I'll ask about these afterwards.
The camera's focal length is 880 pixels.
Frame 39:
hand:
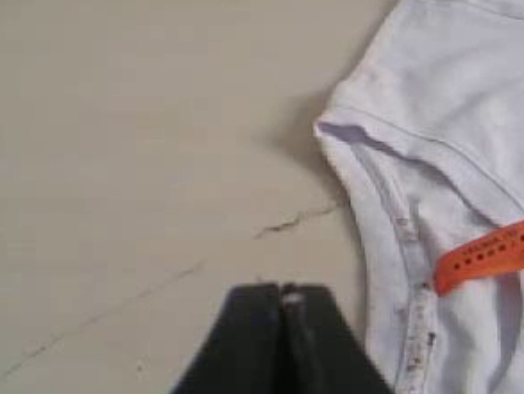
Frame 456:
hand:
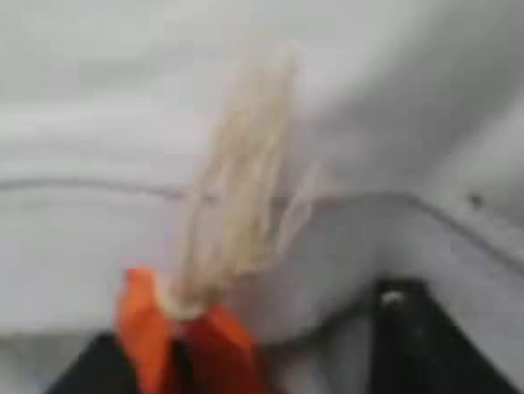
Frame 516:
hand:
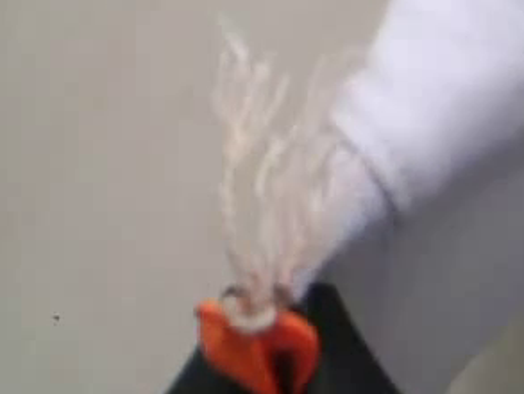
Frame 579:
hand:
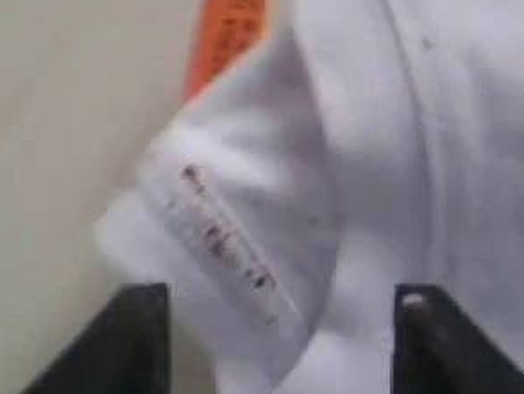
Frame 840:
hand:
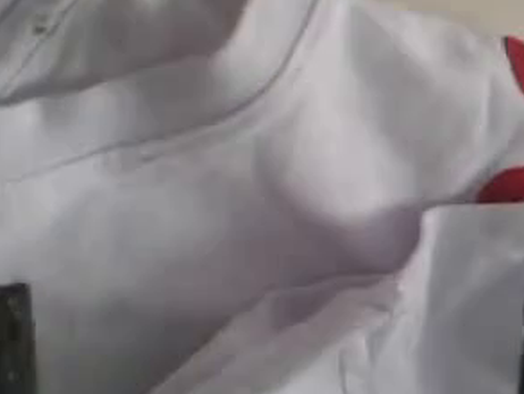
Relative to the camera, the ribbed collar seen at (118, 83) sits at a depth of 8.6 inches.
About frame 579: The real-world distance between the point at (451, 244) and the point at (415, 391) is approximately 3.1 inches.
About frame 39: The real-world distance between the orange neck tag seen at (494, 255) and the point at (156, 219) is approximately 5.7 inches.
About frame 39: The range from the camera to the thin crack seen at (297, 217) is 15.4 inches.
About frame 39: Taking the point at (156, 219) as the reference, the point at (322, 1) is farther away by 6.0 inches.
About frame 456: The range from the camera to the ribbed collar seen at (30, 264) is 4.4 inches.
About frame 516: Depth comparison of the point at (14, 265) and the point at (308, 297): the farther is the point at (14, 265).
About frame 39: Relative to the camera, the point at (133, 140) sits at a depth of 17.1 inches.
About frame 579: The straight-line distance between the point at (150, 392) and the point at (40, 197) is 5.7 inches.
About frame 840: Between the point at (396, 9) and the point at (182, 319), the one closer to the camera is the point at (182, 319).
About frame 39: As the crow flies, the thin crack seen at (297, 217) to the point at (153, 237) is 2.5 inches.
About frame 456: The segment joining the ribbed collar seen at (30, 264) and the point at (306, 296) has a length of 1.4 inches.
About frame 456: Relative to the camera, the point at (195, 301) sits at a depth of 4.4 inches.
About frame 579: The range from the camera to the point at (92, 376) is 3.6 inches.
